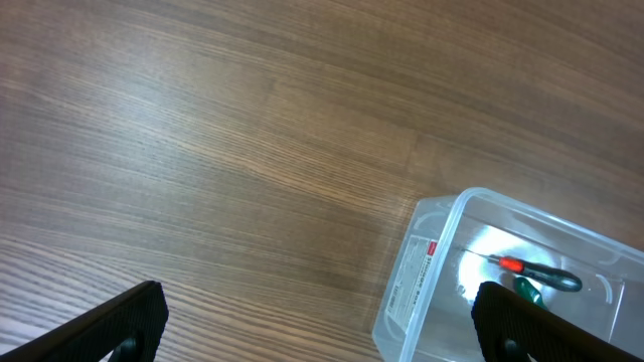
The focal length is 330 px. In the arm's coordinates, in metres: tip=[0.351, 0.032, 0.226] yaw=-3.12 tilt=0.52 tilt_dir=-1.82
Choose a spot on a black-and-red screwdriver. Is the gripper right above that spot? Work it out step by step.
Black-and-red screwdriver: pixel (557, 278)
Where the gripper would land: (284, 226)
Error right in the picture ≈ 0.297 m
Error up in the picture ≈ -0.054 m
Picture right, in the arm's axes = (cos(yaw), sin(yaw)) = (cos(-3.12), sin(-3.12)) = (-1.000, -0.022)
Picture up, in the arm's axes = (-sin(yaw), cos(yaw)) = (0.022, -1.000)
Move = error right × picture right + error up × picture up = 0.297 × (-1.000, -0.022) + (-0.054) × (0.022, -1.000) = (-0.298, 0.047) m
Target = tip + move = (0.351, 0.032) + (-0.298, 0.047) = (0.053, 0.079) m
Length of the move = √((-0.298)² + 0.047²) = 0.302 m
Lined up (within 0.02 m)? 0.302 ≥ 0.02, so no
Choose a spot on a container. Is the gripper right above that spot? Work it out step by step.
Container: pixel (479, 221)
Where the gripper would land: (284, 226)
Error right in the picture ≈ 0.217 m
Error up in the picture ≈ 0.005 m
Picture right, in the arm's axes = (cos(yaw), sin(yaw)) = (cos(-3.12), sin(-3.12)) = (-1.000, -0.022)
Picture up, in the arm's axes = (-sin(yaw), cos(yaw)) = (0.022, -1.000)
Move = error right × picture right + error up × picture up = 0.217 × (-1.000, -0.022) + 0.005 × (0.022, -1.000) = (-0.217, -0.010) m
Target = tip + move = (0.351, 0.032) + (-0.217, -0.010) = (0.134, 0.022) m
Length of the move = √((-0.217)² + (-0.010)²) = 0.217 m
Lined up (within 0.02 m)? 0.217 ≥ 0.02, so no
